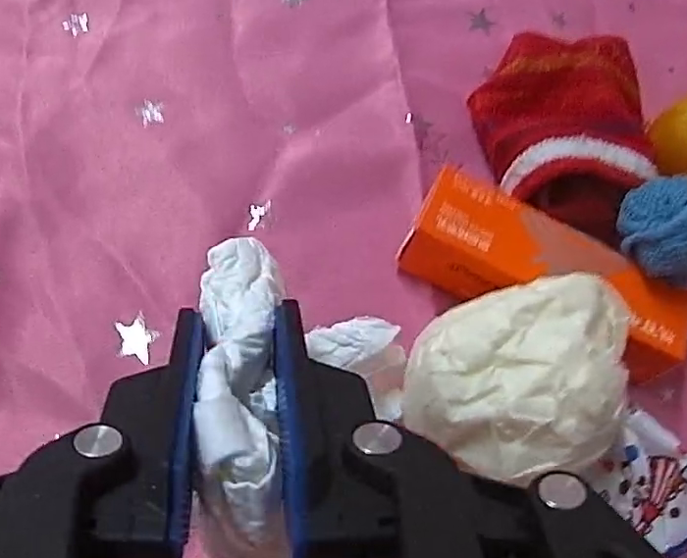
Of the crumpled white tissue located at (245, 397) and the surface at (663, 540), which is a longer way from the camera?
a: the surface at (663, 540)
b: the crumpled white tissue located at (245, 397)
a

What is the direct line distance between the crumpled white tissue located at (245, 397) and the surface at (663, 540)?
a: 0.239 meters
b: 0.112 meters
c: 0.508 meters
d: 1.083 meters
b

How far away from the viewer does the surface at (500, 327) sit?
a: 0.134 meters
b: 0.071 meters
a

